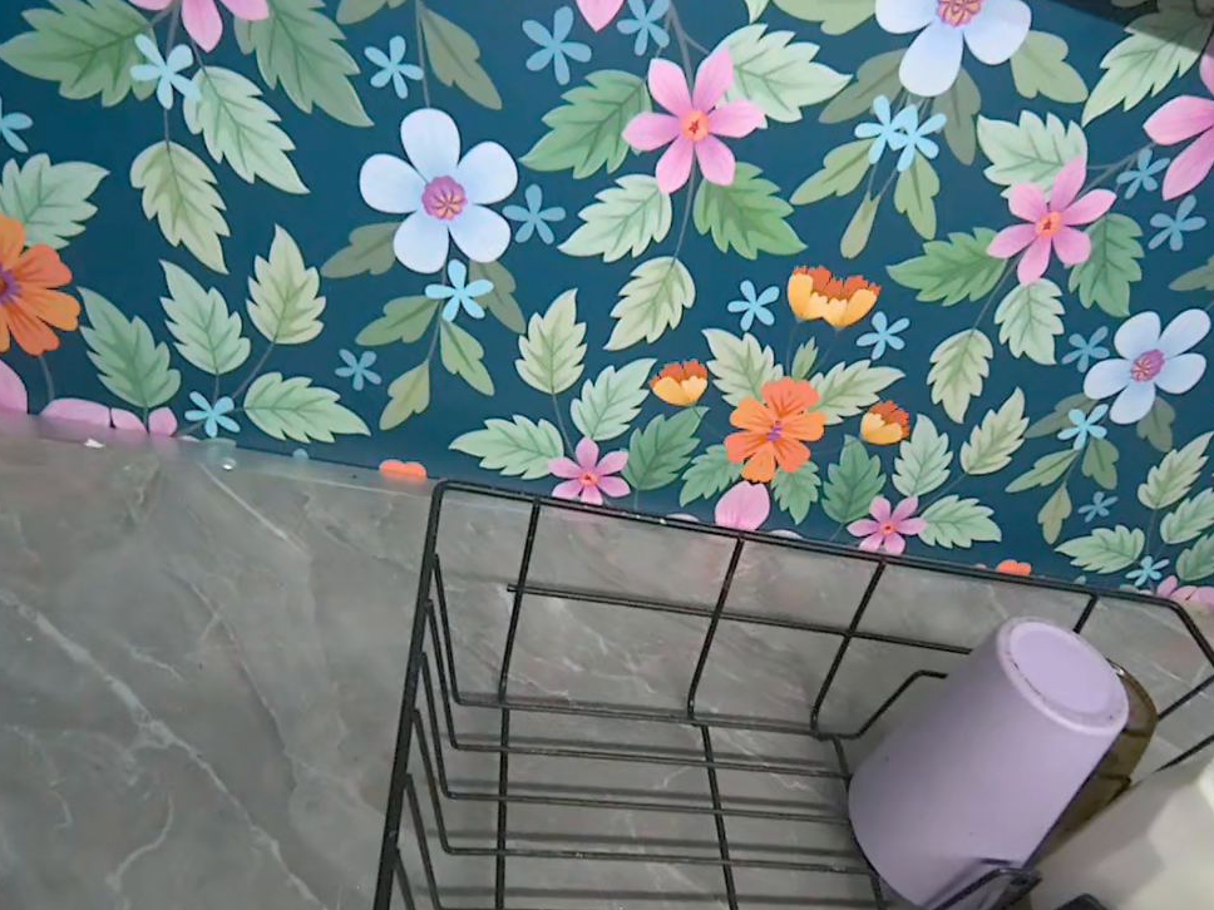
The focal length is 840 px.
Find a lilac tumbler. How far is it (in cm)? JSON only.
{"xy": [960, 791], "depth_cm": 37.9}
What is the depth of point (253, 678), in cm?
43.5
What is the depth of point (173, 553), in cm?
47.7
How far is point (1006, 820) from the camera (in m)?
0.374
